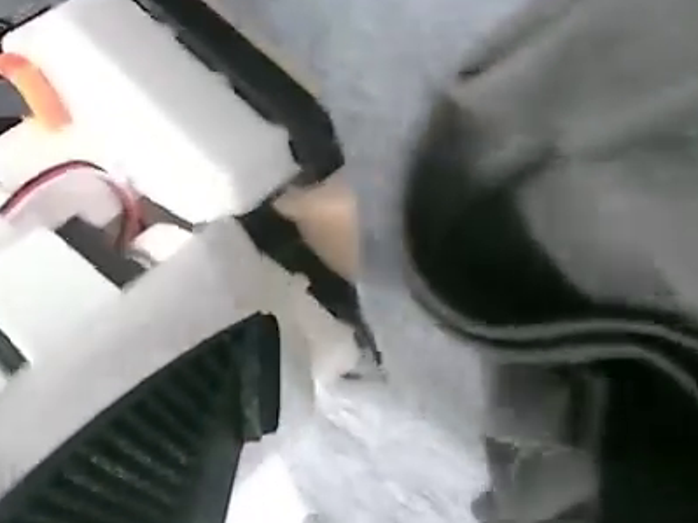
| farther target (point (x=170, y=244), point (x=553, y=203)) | point (x=170, y=244) |
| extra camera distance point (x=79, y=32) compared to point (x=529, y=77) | 0.067 meters |
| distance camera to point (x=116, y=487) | 0.094 meters |
